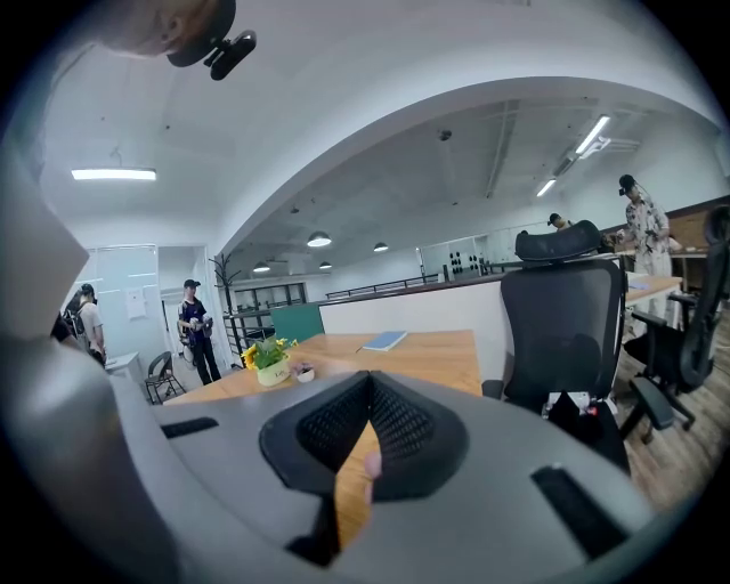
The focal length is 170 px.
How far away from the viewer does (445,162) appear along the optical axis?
120.81 inches

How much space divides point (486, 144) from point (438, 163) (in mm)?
1094

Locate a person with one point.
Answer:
(194, 325)

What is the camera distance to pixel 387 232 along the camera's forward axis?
537.0cm

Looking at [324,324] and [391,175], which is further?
[391,175]

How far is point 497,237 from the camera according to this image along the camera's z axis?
4288mm

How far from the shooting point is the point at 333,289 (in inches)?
214.44

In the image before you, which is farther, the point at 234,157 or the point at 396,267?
the point at 396,267

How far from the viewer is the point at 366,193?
389.4 centimetres

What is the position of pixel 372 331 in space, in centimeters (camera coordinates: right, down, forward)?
(1.6, 26.3, 101.1)

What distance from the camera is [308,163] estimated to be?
47.09 inches

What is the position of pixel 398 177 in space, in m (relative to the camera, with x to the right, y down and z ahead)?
(0.655, -2.509, 3.494)

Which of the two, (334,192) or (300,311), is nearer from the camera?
(300,311)

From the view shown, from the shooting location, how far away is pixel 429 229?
488.8 centimetres

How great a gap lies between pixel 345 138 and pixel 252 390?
1.563 metres

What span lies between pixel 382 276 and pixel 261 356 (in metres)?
4.901

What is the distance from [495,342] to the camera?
2.277 feet

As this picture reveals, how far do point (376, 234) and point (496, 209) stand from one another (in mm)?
3805
